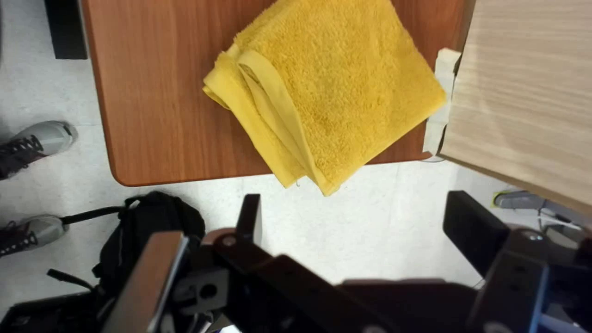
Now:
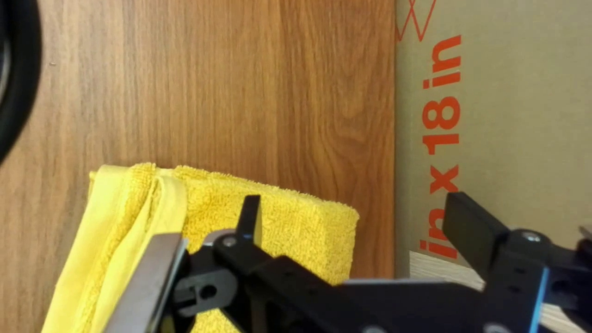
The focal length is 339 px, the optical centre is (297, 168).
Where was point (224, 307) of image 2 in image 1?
on the gripper
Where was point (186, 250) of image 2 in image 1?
on the gripper
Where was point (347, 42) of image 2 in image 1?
out of view
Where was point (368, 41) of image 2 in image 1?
out of view
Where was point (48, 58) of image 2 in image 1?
out of view
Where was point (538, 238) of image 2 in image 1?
on the gripper
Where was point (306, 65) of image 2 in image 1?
out of view
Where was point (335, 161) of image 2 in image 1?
out of view
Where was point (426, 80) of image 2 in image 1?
out of view
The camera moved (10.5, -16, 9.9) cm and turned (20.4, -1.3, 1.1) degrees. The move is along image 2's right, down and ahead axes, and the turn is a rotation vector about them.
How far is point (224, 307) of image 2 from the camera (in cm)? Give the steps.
Same point in image 1: it moves with the camera, so can't triangulate
Estimated depth ≈ 11.4 cm
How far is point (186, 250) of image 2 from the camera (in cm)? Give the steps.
Same point in image 1: it moves with the camera, so can't triangulate
Estimated depth ≈ 10.8 cm
